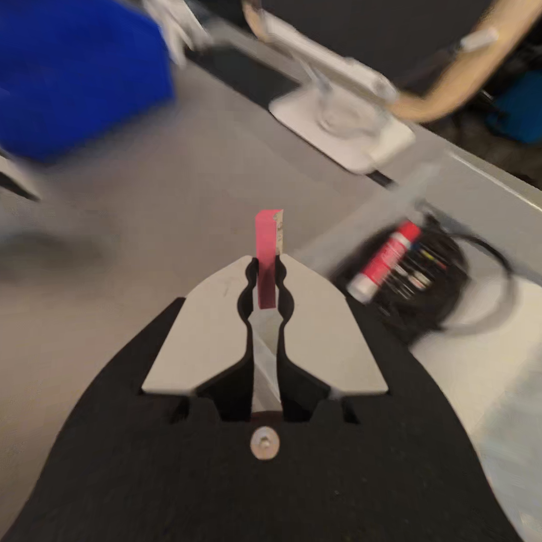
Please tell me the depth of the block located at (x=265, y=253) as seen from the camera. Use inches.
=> Approx. 5.1 inches
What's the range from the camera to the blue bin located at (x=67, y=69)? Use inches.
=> Approx. 12.8 inches
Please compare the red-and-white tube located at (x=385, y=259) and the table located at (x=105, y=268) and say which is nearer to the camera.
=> The red-and-white tube
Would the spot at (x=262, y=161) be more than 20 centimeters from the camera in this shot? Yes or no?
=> Yes
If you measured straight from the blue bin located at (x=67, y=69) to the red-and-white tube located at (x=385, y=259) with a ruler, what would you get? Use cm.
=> Approx. 47.3 centimeters
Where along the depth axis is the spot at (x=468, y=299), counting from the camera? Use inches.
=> Approx. 9.5 inches
